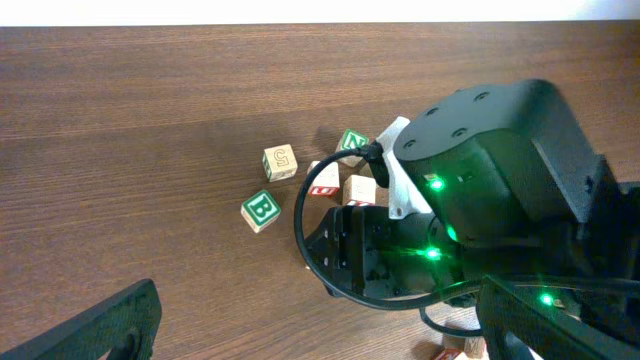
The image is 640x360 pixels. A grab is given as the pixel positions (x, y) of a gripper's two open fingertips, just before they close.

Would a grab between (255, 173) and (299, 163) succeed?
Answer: Yes

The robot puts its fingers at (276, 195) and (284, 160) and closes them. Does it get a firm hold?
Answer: No

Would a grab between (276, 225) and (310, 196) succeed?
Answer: No

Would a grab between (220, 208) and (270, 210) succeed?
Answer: No

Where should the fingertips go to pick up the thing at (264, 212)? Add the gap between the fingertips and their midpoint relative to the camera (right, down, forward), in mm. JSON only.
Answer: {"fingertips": [[231, 223], [285, 204]], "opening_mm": 63, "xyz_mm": [-67, 35, 354]}

